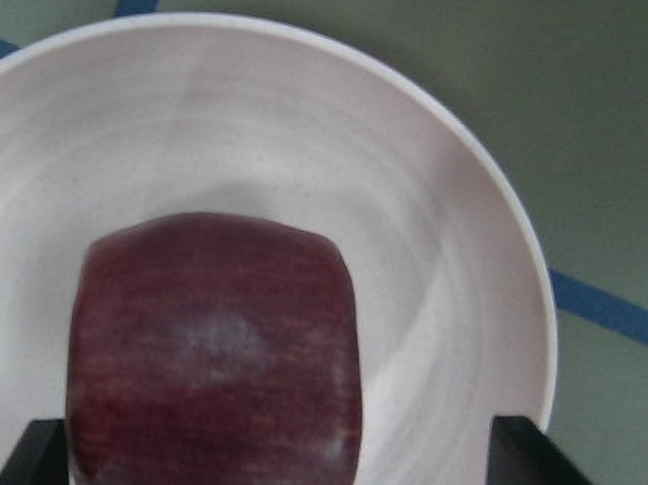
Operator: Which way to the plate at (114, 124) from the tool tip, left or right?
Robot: Left.
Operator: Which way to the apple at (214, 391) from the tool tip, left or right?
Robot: Left.
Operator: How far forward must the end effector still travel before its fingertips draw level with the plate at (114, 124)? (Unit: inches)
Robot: 1.6 in.
